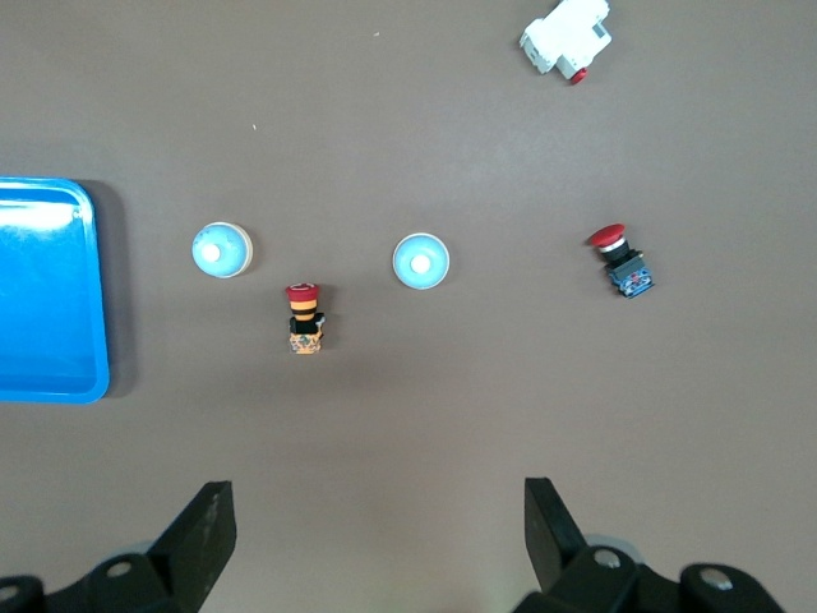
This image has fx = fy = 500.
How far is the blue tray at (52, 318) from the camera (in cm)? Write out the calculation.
Real size ≈ 26.2 cm
Edge pixels: (54, 179), (54, 401)
Apparent size = 401 - 179 = 222 px
Distance = focal length · real size / apparent size = 500 · 26.2 / 222 = 59.0 cm
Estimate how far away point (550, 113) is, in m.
0.54
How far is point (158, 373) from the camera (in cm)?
61.0
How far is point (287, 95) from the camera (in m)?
0.54
